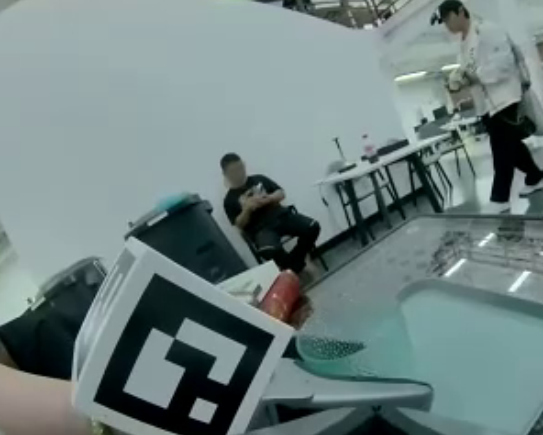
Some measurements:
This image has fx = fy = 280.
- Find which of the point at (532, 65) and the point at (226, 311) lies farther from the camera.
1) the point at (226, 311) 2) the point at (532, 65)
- 2)
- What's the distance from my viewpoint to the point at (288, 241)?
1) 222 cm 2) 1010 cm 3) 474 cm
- 1)
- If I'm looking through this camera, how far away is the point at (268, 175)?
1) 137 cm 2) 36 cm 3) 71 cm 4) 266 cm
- 4)
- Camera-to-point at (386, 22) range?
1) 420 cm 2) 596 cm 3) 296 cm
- 1)
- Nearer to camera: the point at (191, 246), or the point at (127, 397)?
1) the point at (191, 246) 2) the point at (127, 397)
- 2)
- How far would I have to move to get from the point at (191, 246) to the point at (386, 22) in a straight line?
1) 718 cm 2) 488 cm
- 2)
